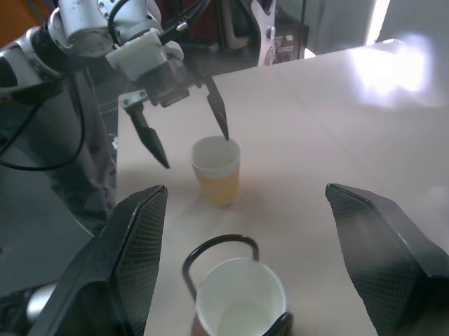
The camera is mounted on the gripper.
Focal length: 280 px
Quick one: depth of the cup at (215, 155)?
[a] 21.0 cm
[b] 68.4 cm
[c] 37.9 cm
c
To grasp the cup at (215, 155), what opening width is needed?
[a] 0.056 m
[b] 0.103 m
a
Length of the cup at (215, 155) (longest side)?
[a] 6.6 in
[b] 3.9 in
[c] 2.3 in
b
